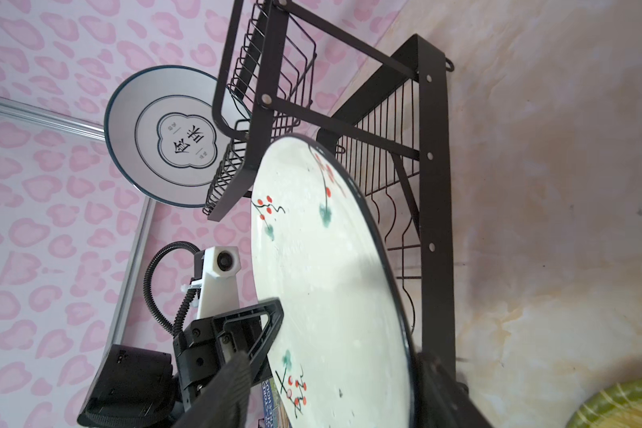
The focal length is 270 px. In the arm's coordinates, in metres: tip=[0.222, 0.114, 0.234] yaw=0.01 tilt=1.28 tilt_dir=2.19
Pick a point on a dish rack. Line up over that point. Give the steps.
Dish rack: at (275, 92)
Going straight down, the gripper lands at: (384, 364)
Offset right in the image ≈ -0.069 m
Offset up in the image ≈ 0.186 m
Image right, in the arm's axes = (cos(yaw), sin(yaw)) = (cos(0.01), sin(0.01)) = (1.000, 0.010)
Image up, in the arm's axes = (-sin(yaw), cos(yaw)) = (-0.010, 1.000)
Move = offset right * image right + offset up * image up = -0.069 * (1.000, 0.010) + 0.186 * (-0.010, 1.000) = (-0.071, 0.185) m
New position = tip + move = (0.222, 0.114) + (-0.071, 0.185) = (0.151, 0.299) m
Distance to move = sqrt((-0.071)^2 + 0.185^2) = 0.198 m
Already lined up (within 0.02 m)? 0.198 >= 0.02, so no
